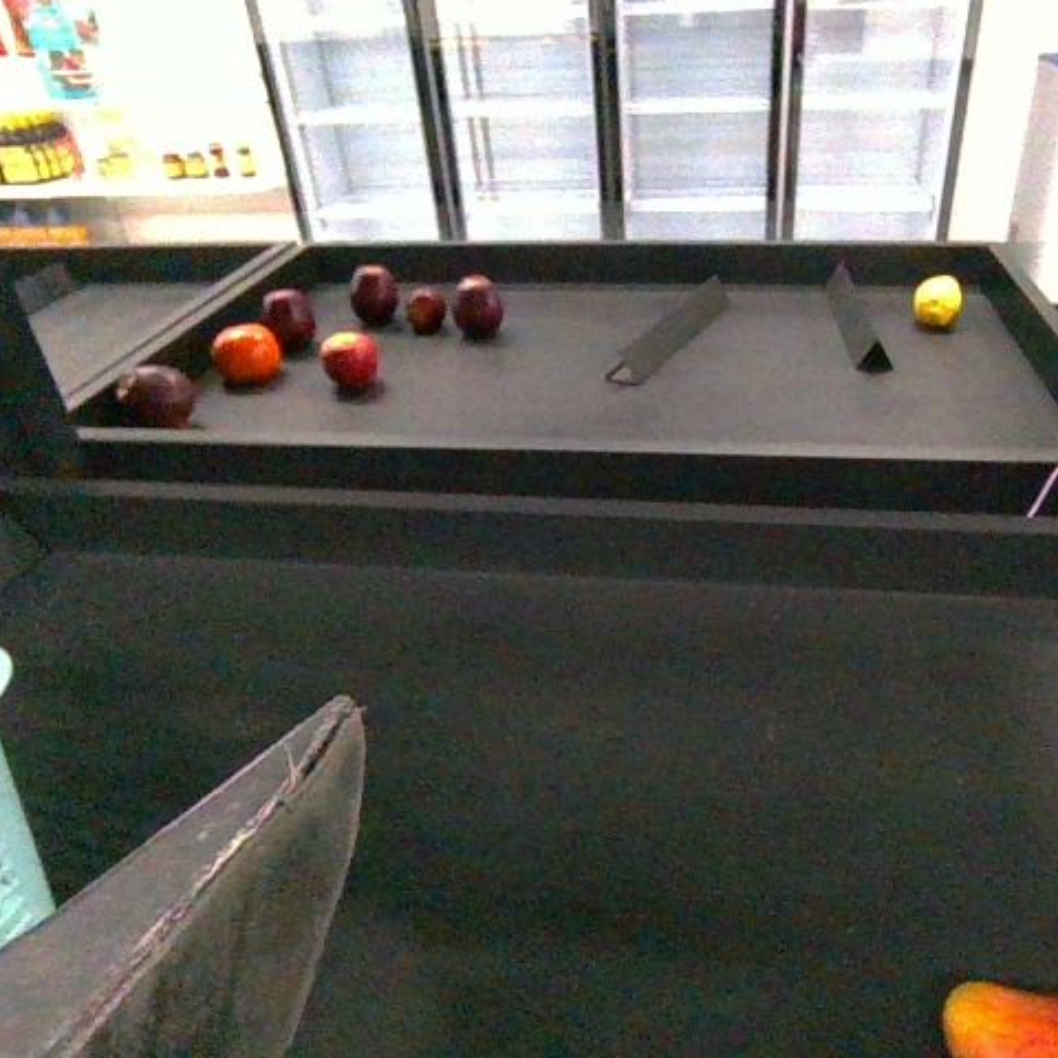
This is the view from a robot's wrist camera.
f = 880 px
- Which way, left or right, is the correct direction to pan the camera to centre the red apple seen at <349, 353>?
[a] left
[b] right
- a
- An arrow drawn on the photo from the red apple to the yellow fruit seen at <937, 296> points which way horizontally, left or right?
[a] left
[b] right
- b
